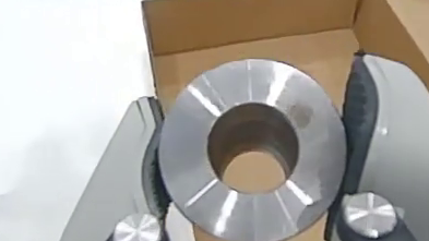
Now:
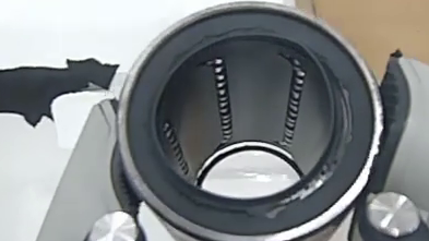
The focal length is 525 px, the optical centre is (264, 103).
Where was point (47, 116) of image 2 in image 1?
out of view
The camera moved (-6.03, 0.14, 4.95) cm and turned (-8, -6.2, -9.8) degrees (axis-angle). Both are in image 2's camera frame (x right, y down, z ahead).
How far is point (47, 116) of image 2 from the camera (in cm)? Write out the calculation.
Match in image 1: out of view, so can't triangulate
Depth ≈ 26.3 cm
